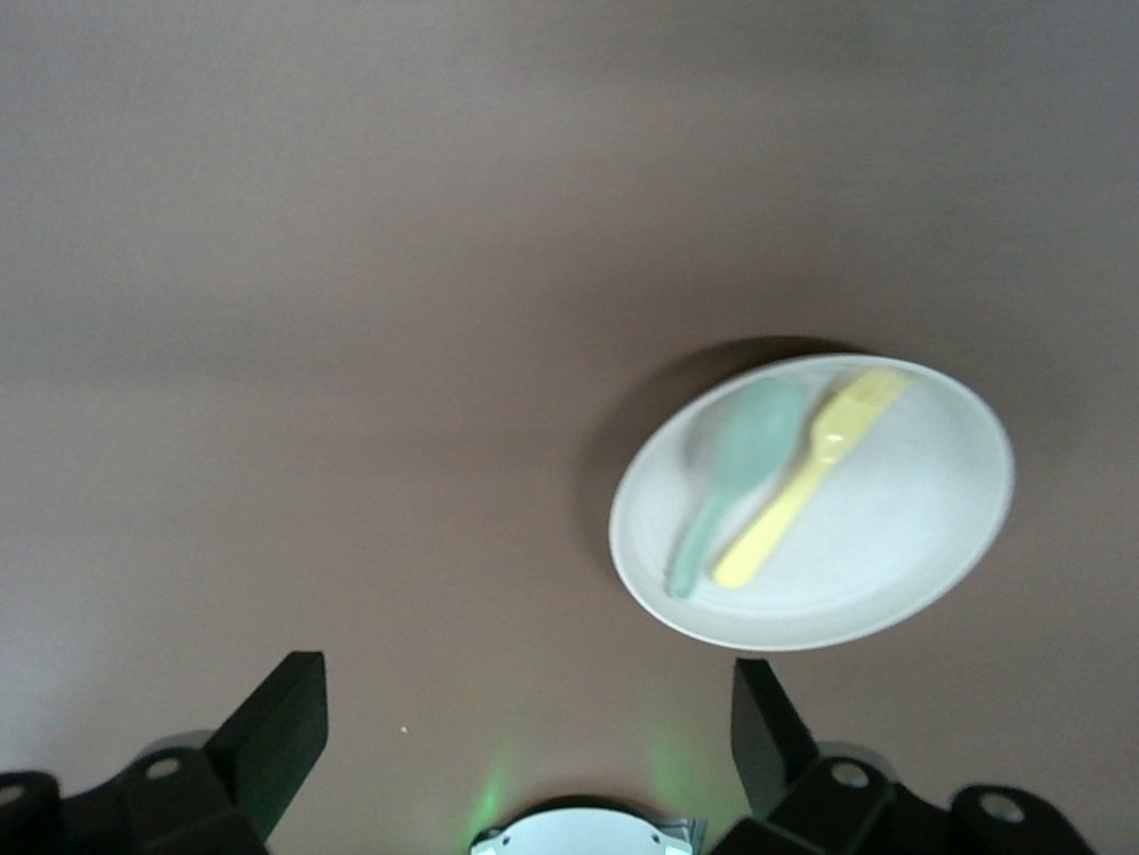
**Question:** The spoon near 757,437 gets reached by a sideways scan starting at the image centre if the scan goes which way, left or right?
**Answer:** right

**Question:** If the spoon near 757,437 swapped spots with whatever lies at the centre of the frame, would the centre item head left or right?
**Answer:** right

